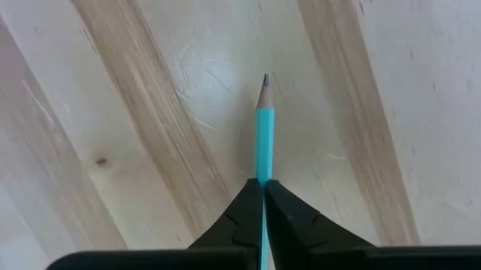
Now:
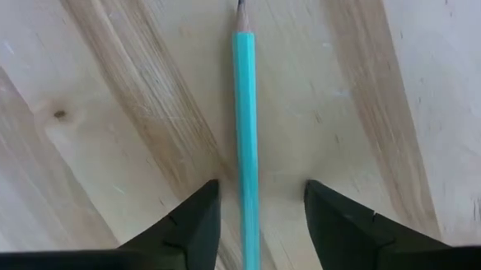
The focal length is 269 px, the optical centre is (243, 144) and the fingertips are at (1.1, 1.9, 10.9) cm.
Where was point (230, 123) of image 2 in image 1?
[240, 176]
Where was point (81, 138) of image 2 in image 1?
[116, 181]
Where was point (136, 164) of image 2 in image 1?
[159, 204]
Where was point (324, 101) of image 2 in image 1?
[324, 163]
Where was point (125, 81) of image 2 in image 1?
[155, 138]
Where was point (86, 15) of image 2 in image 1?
[128, 86]
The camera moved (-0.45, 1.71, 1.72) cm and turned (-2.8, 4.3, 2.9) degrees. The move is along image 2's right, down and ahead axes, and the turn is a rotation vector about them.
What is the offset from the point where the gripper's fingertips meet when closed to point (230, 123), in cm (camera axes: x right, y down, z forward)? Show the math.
In image 1: (240, 176)
Lens distortion: small
Without the rotation = (240, 176) rotated by (2.8, -4.3, -2.9) degrees = (221, 163)
Disparity in y = 163 - 123 = 40 px
Pixels from centre = 163 - 144 = 19 px
Depth = (focal length · move down - pixels from centre · move ahead) / disparity = (269 · 1.71 - 19 · 1.72) / 40 = (459.99 - 32.68) / 40 = 427.31 / 40 = 10.7 cm
Right of the camera = (x - centre x) · depth / focal length = (230 - 243) · 10.7 / 269 = -0.5 cm
Down from the camera = (y - centre y) · depth / focal length = (123 - 144) · 10.7 / 269 = -0.8 cm
From the fingertips = (right, down, depth) - fingertips = (-0.5, -0.8, 10.7) - (1.1, 1.9, 10.9) = (-1.6, -2.7, -0.2) cm
Between the fingers? no
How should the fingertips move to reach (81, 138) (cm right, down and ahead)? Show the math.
In image 1: (116, 181)
Lens distortion: small
Without the rotation = (116, 181) rotated by (2.8, -4.3, -2.9) degrees = (93, 176)
Disparity in y = 176 - 138 = 38 px
Pixels from centre = 176 - 144 = 32 px
Depth = (focal length · move down - pixels from centre · move ahead) / disparity = (269 · 1.71 - 32 · 1.72) / 38 = (459.99 - 55.04) / 38 = 404.95 / 38 = 10.7 cm
Right of the camera = (x - centre x) · depth / focal length = (81 - 243) · 10.7 / 269 = -6.4 cm
Down from the camera = (y - centre y) · depth / focal length = (138 - 144) · 10.7 / 269 = -0.2 cm
From the fingertips = (right, down, depth) - fingertips = (-6.4, -0.2, 10.7) - (1.1, 1.9, 10.9) = (-7.5, -2.1, -0.2) cm
Between the fingers? no
